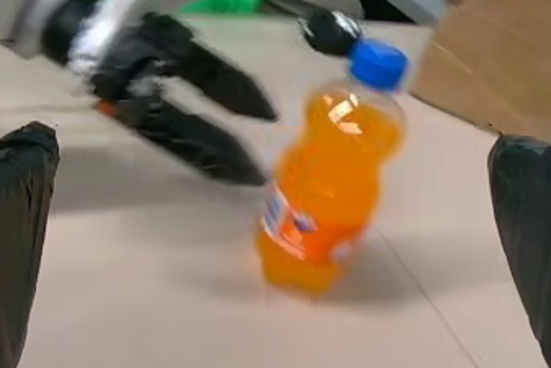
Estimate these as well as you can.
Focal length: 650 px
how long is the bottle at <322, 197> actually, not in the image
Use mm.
It's about 147 mm long.
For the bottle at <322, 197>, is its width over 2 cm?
Yes.
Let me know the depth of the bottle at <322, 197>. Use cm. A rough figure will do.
Approximately 34 cm.
